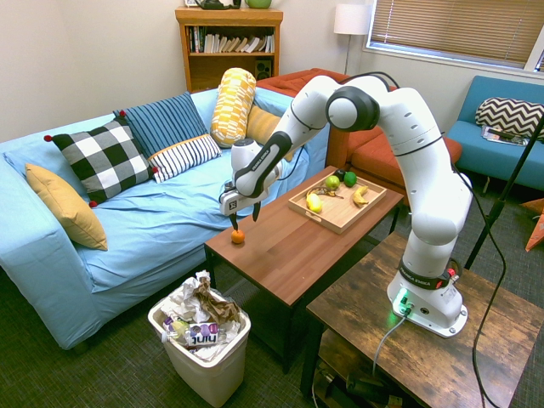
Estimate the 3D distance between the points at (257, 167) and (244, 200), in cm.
25.9
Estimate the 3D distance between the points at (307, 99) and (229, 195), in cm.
45.4
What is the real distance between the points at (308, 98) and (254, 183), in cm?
29.3
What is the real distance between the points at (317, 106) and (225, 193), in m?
0.460
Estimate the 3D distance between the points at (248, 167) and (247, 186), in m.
0.057
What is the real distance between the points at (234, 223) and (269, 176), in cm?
28.5
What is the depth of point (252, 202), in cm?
124.7
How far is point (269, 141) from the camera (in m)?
0.937
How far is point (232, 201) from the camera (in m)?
1.185
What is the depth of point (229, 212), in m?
1.197
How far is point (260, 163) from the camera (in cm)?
97.4
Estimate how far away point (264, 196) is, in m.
1.277
